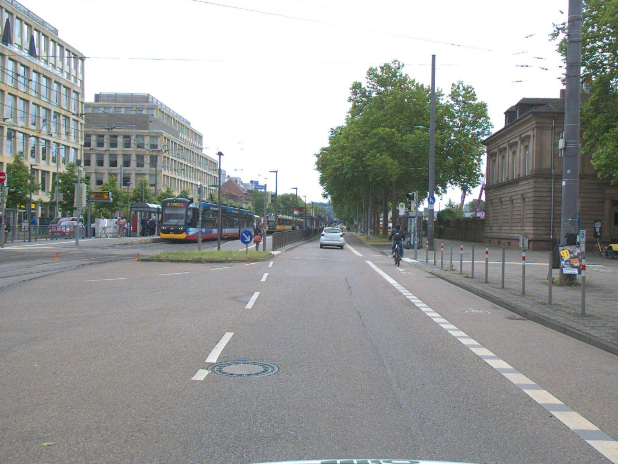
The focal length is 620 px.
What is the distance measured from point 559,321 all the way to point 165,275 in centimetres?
1201

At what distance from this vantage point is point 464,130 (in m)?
63.3

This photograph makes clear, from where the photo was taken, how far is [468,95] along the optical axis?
6420 centimetres

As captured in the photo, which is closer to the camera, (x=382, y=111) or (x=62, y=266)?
(x=62, y=266)

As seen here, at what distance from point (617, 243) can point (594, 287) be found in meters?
24.1

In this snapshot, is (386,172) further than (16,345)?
Yes

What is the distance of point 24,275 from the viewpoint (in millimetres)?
18233

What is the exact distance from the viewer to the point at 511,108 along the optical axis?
54.8m

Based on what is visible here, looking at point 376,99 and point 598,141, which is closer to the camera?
point 598,141

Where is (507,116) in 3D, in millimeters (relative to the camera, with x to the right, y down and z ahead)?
(17854, -9877, 55404)

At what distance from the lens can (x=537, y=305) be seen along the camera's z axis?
524 inches

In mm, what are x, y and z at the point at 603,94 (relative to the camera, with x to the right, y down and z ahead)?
(19165, -8533, 39794)

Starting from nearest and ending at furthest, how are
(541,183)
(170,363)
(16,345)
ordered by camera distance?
(170,363), (16,345), (541,183)

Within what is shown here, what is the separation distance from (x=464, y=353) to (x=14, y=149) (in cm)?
7346

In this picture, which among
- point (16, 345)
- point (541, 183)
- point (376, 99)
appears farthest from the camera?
point (376, 99)

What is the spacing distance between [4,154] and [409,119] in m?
44.1

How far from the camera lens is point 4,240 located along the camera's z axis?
33982mm

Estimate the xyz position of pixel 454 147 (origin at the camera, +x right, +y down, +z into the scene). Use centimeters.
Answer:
(1465, -810, 6247)

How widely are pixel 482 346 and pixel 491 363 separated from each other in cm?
115

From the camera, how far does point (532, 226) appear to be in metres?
45.6

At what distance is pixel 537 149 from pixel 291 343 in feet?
136

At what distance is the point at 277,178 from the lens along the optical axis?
39.0 meters

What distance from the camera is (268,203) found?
33.2 m
